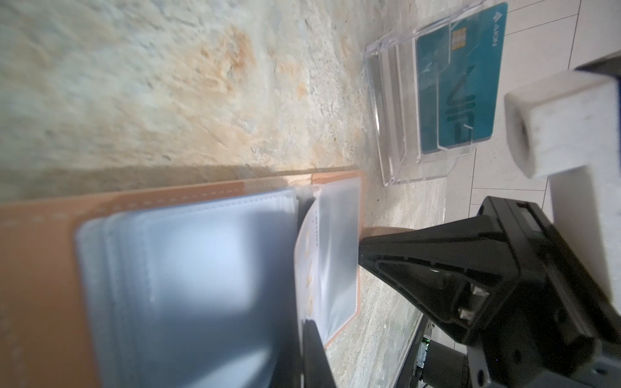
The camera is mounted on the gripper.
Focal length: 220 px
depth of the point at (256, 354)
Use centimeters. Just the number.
8.3
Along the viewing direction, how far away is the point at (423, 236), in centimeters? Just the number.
13.4
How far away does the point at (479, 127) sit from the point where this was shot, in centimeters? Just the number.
17.7
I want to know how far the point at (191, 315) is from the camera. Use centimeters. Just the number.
6.3
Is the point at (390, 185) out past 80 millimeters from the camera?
Yes.
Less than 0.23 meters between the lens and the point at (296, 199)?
Yes.
